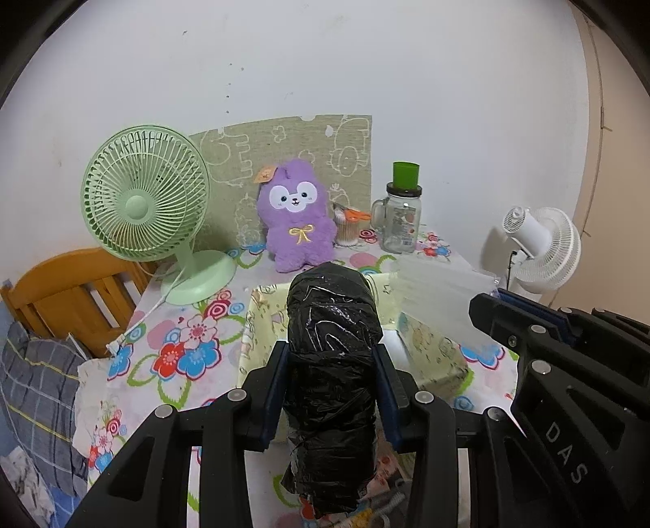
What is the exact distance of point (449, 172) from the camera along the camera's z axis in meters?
0.56

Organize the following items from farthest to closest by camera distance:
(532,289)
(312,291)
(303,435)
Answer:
(532,289)
(312,291)
(303,435)

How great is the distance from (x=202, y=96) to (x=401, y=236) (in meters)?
0.51

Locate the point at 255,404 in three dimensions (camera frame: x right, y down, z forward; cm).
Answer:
(-2.4, 4.1, 7.5)

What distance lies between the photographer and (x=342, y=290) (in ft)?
0.38

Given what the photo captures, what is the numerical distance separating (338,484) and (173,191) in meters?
0.36

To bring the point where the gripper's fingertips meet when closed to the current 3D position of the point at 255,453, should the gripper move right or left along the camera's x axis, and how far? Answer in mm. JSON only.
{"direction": "left", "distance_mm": 77}

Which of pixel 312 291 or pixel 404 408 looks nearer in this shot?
pixel 404 408

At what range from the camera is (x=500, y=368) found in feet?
0.90

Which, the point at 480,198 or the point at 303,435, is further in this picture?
the point at 480,198

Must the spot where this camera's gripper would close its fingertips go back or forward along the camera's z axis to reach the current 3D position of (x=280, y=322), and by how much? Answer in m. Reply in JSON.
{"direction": "forward", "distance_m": 0.181}

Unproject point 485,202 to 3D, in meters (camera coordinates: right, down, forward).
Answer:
(0.496, -0.256, 0.640)

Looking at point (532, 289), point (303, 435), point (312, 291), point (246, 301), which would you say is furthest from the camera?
point (532, 289)

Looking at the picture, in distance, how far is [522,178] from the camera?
608 mm

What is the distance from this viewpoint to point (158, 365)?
0.30 metres

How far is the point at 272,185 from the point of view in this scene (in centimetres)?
44.8

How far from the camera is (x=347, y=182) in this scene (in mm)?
540

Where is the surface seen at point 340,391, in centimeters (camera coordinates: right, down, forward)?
(0.5, 4.3, 9.3)

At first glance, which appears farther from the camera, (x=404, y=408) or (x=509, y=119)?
(x=509, y=119)

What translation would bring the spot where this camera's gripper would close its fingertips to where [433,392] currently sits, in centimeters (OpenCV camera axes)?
(8.8, 5.5, 5.0)

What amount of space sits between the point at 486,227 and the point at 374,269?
20.47 inches

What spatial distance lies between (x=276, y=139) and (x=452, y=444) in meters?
0.55

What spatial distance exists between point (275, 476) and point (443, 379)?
19.0 cm

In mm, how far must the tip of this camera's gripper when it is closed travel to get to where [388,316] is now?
213

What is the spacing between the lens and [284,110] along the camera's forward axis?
1.360 feet

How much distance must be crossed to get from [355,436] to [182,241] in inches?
15.01

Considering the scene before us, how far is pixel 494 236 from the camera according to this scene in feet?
2.39
